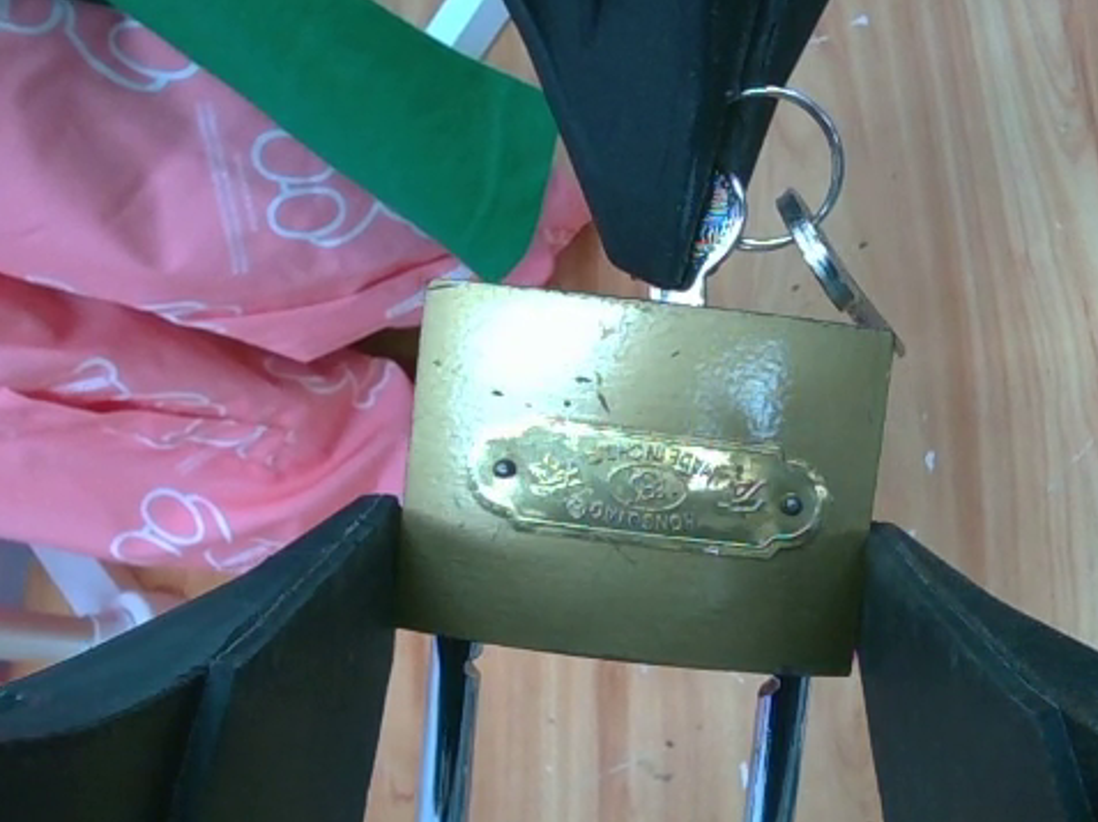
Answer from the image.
Going left to right through the image, is the thin key at x=871, y=314 the first of the brass padlock at x=647, y=459 and the thin key at x=871, y=314 you would count? no
Suppose the thin key at x=871, y=314 and the brass padlock at x=647, y=459 swapped positions. From the camera's view, which side of the brass padlock at x=647, y=459 would the thin key at x=871, y=314 sit on, right or left? left
